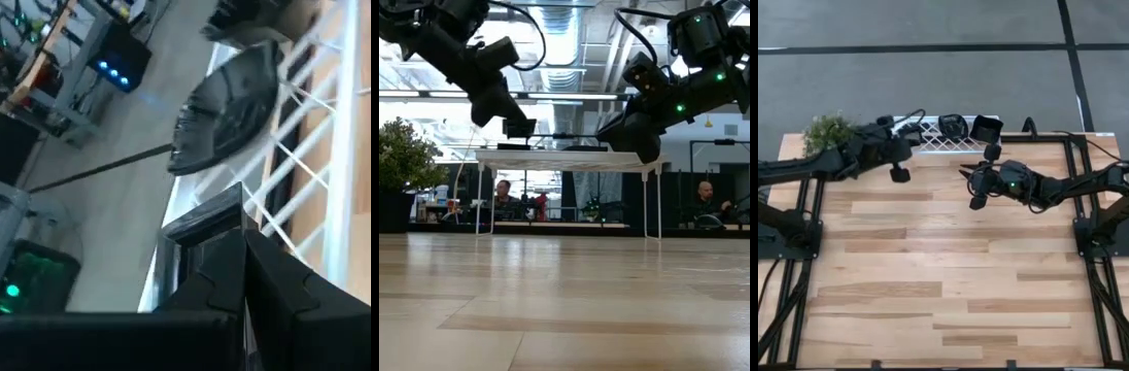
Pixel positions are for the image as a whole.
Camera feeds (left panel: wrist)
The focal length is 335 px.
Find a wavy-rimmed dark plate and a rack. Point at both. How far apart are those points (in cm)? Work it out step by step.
Wavy-rimmed dark plate: pixel (228, 108), depth: about 22.3 cm
Rack: pixel (335, 134), depth: about 18.8 cm
Offset across the image: about 6.3 cm
Depth offset = 22.3 - 18.8 = 3.5 cm
Straight-line distance = sqrt(offset across the image^2 + depth offset^2) = sqrt(6.3^2 + 3.5^2) = 7.2 cm
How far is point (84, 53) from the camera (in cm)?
308.8
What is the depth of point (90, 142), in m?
3.398
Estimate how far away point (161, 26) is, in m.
3.499
